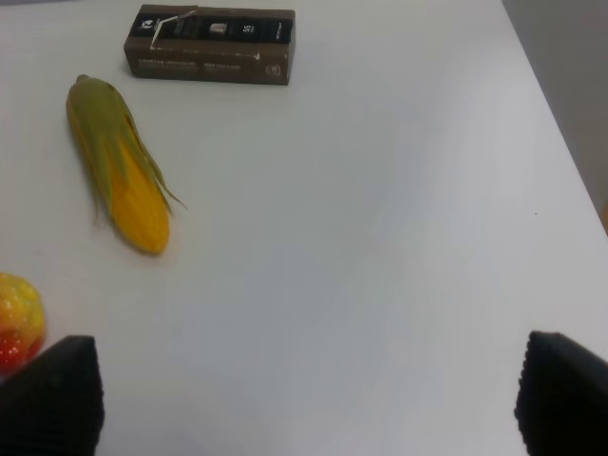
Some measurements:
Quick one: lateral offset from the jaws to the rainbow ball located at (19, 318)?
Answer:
16.5 centimeters to the left
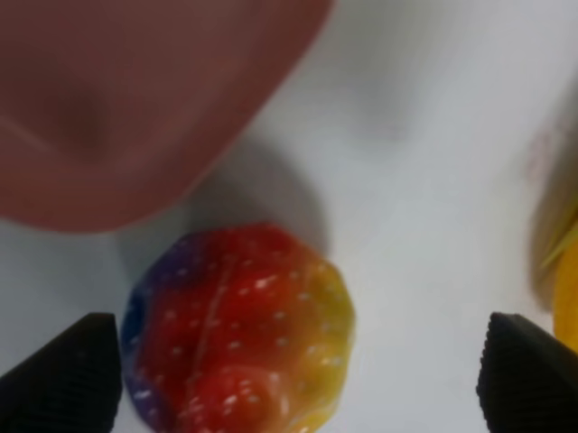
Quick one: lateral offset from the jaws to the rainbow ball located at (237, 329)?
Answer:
1.6 centimeters to the left
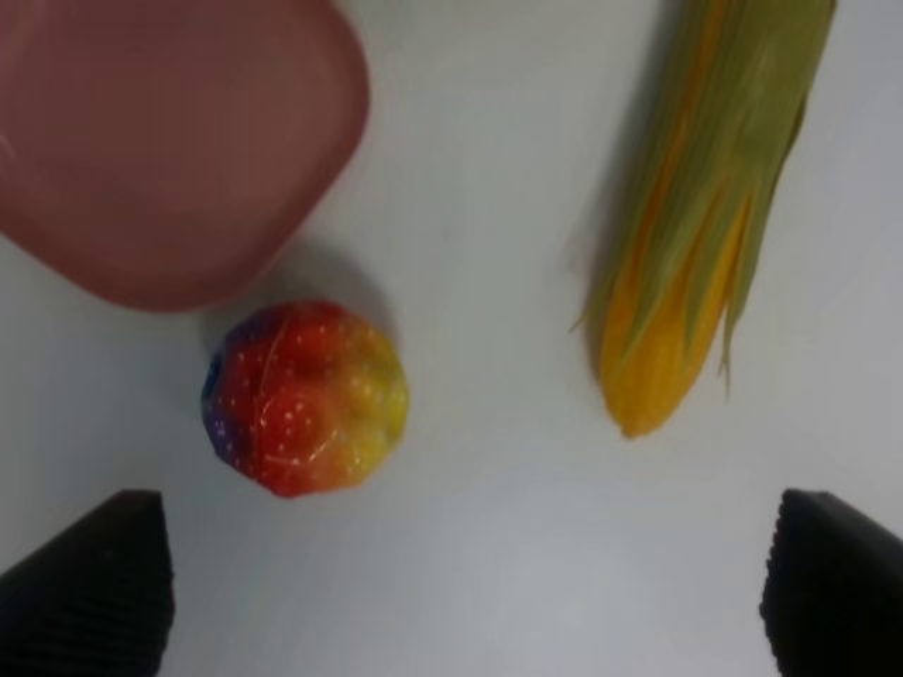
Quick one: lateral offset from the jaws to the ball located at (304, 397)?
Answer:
4.7 centimeters to the left
